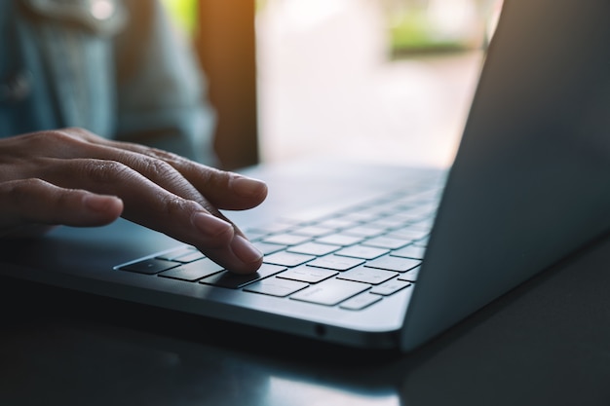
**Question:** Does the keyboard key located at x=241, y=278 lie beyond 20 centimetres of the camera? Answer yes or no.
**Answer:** yes

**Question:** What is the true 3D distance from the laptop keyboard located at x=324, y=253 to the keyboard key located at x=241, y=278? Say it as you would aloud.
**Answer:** six centimetres

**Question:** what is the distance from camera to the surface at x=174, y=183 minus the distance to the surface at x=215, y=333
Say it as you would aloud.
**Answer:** seven centimetres

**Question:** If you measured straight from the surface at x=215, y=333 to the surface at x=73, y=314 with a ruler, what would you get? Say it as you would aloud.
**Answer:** six centimetres

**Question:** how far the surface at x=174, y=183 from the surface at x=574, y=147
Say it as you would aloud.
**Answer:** seventeen centimetres

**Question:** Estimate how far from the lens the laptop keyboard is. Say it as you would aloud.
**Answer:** forty-six centimetres

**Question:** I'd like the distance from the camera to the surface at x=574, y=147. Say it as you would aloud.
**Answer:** forty-one centimetres

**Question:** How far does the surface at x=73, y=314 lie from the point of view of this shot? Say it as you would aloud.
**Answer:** forty-one centimetres

